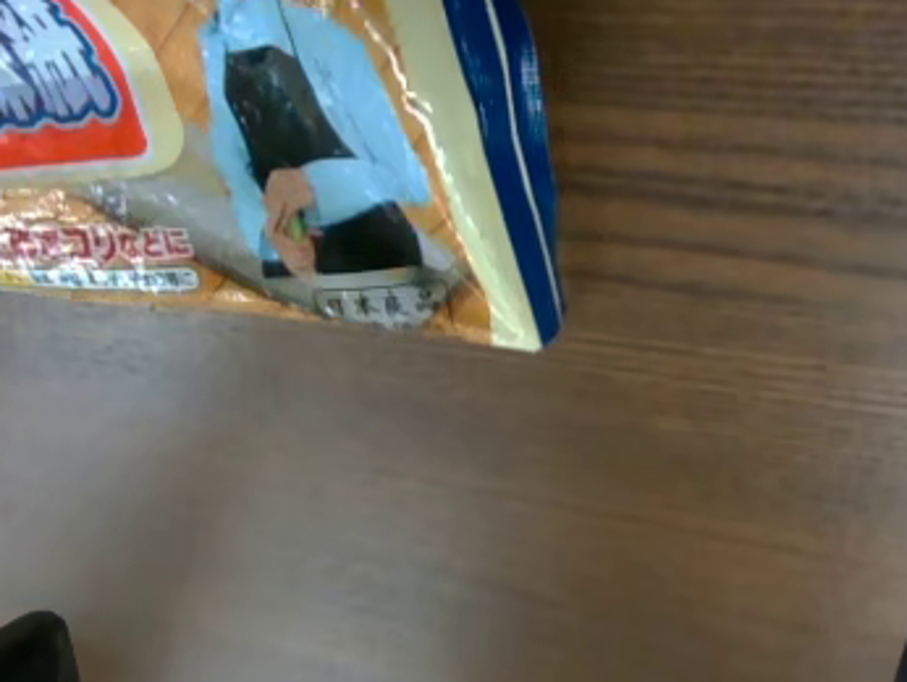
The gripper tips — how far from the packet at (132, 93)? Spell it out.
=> eleven centimetres
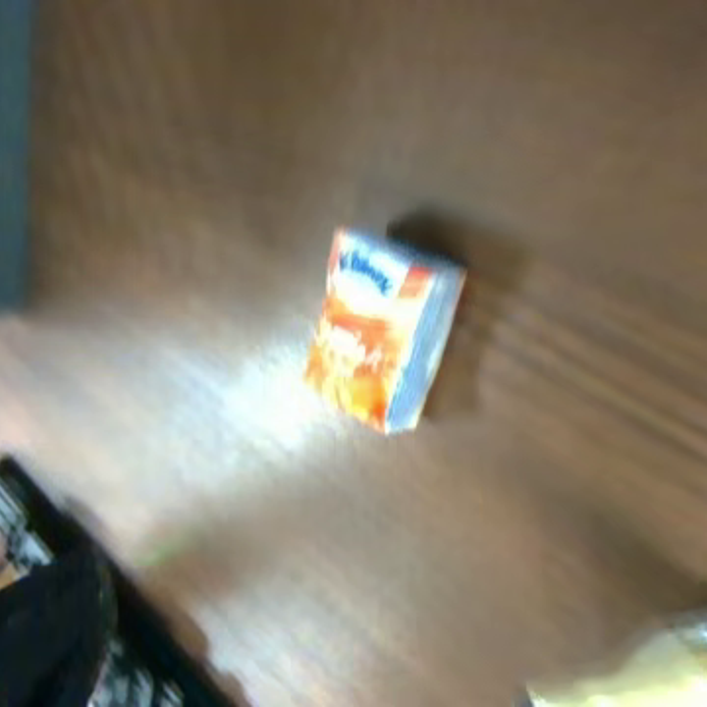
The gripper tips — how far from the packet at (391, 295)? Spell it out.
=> sixteen centimetres
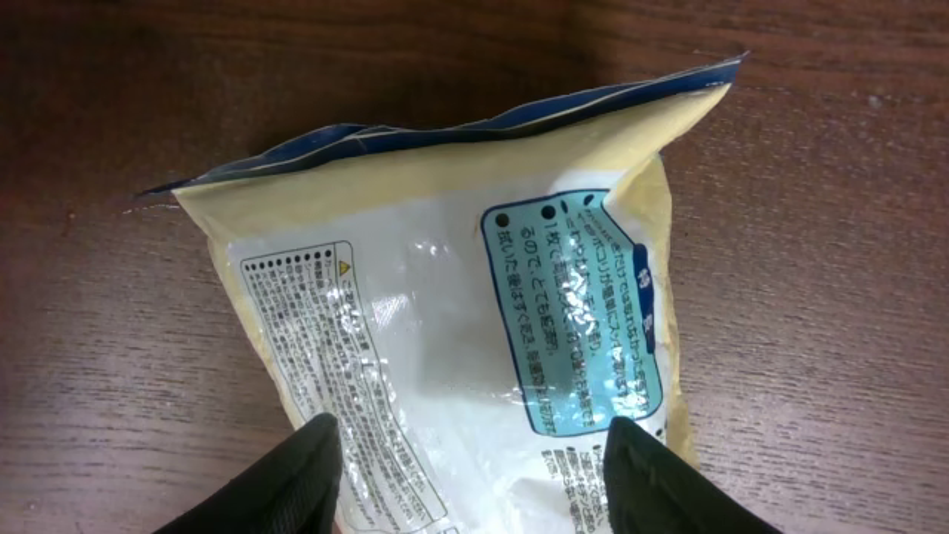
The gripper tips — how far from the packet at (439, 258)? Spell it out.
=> four centimetres
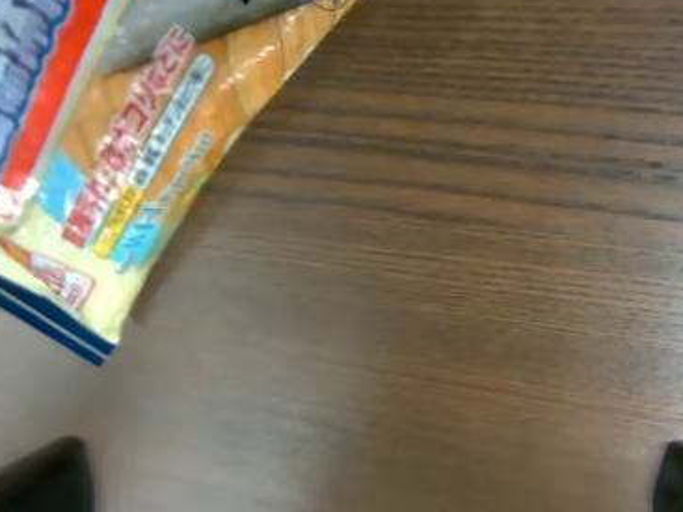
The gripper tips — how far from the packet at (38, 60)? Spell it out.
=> twelve centimetres
